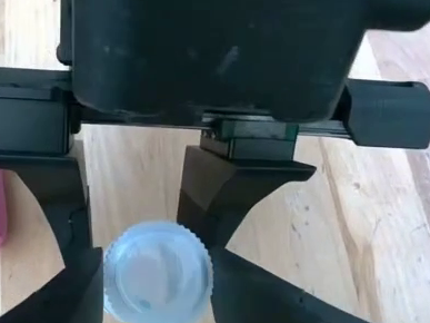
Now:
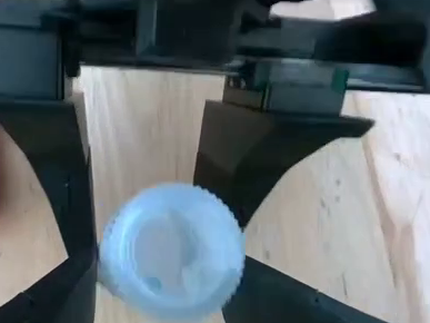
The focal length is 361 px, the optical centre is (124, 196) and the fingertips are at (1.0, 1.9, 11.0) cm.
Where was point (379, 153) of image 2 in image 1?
[341, 182]
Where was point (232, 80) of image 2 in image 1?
[205, 132]
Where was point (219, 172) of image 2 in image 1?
[196, 207]
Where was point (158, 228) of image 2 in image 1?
[145, 258]
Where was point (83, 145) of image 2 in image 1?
[84, 187]
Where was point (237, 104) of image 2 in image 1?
[210, 150]
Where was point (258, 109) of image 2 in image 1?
[225, 157]
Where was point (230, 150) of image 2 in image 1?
[204, 190]
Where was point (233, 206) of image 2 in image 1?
[206, 239]
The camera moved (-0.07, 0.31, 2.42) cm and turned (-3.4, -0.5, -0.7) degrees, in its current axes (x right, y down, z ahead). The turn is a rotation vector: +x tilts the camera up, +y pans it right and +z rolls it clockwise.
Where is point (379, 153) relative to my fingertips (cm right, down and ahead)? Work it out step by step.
Same point in image 1: (341, 182)
Lens distortion: small
Corrected for the turn = (341, 182) rotated by (3.4, 0.5, 0.7) degrees = (346, 163)
Shift in x = 346 - 379 = -33 px
Pixels from centre = 346 - 124 = 222 px
Depth = (focal length · move right - pixels from centre · move ahead) / shift = (361 · (-0.07) - 222 · 2.42) / (-33) = (-25.27 - 537.24) / (-33) = -562.51 / (-33) = 17.0 cm
Right of the camera ≈ 12.2 cm
Down from the camera ≈ -2.1 cm
Offset = (right, down, depth) - fingertips = (12.2, -2.1, 17.0) - (1.0, 1.9, 11.0) = (11.2, -4.0, 6.0) cm
Between the fingers? no
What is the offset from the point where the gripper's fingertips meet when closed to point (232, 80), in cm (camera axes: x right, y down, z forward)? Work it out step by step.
Same point in image 1: (205, 132)
Lens distortion: small
Corrected for the turn = (205, 132) rotated by (3.4, 0.5, 0.7) degrees = (210, 111)
Shift in y = 111 - 80 = 31 px
Pixels from centre = 111 - 196 = -85 px
Depth = (focal length · move down - pixels from centre · move ahead) / shift = (361 · 0.31 - (-85) · 2.42) / 31 = (111.91 - (-205.7)) / 31 = 317.61 / 31 = 10.2 cm
Right of the camera = (x - centre x) · depth / focal length = (232 - 124) · 10.2 / 361 = 3.1 cm
Down from the camera = (y - centre y) · depth / focal length = (80 - 196) · 10.2 / 361 = -3.3 cm
Offset = (right, down, depth) - fingertips = (3.1, -3.3, 10.2) - (1.0, 1.9, 11.0) = (2.1, -5.2, -0.8) cm
Between the fingers? no
